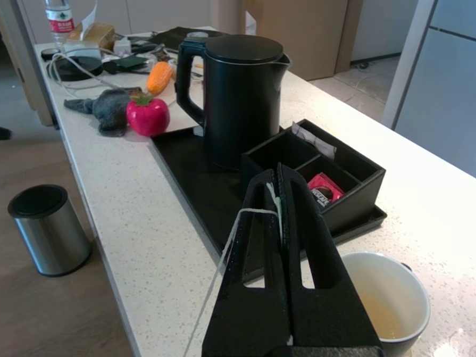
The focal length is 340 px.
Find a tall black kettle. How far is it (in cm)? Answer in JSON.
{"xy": [245, 59], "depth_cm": 48.4}
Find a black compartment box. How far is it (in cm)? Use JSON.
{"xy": [357, 174], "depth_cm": 46.9}
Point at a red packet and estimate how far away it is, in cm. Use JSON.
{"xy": [326, 192], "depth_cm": 46.6}
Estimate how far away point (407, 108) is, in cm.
177.8
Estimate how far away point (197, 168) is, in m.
0.59
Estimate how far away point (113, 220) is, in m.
0.48
